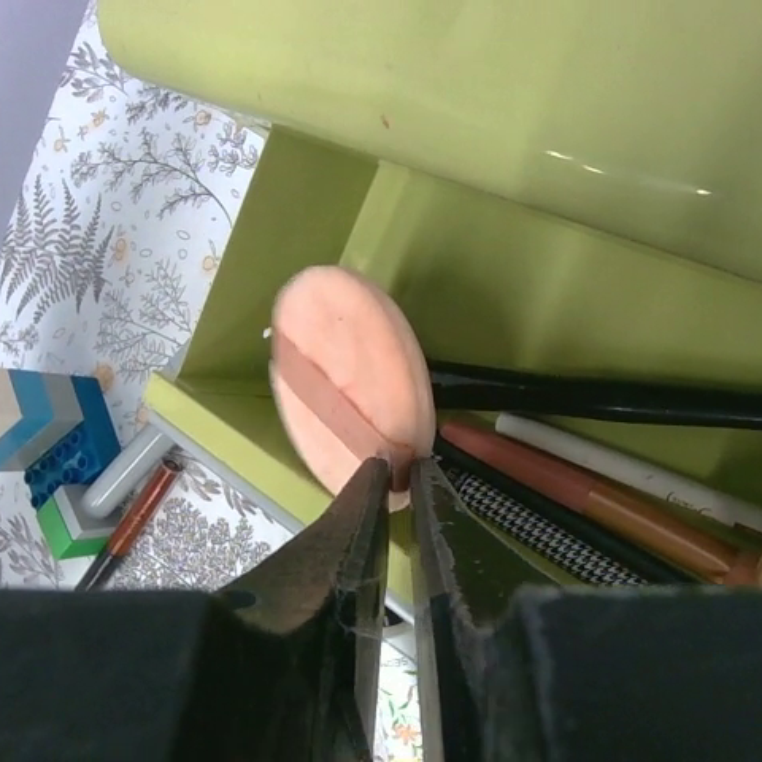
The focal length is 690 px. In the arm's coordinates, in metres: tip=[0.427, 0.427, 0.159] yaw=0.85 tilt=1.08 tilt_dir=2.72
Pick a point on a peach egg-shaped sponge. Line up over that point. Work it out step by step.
Peach egg-shaped sponge: pixel (351, 384)
Going straight down, the gripper lands at: (504, 474)
Error right in the picture ~ -0.007 m
Error up in the picture ~ 0.019 m
Picture right, in the arm's axes = (cos(yaw), sin(yaw)) = (cos(0.85), sin(0.85)) = (0.660, 0.751)
Picture up, in the arm's axes = (-sin(yaw), cos(yaw)) = (-0.751, 0.660)
Move = error right * picture right + error up * picture up = -0.007 * (0.660, 0.751) + 0.019 * (-0.751, 0.660) = (-0.019, 0.007) m
Goal = tip + move = (0.427, 0.427) + (-0.019, 0.007) = (0.408, 0.434) m
Length of the move = sqrt((-0.019)**2 + 0.007**2) = 0.02025 m
Lined up before the move (within 0.02 m)? 0.02025 >= 0.02, so no
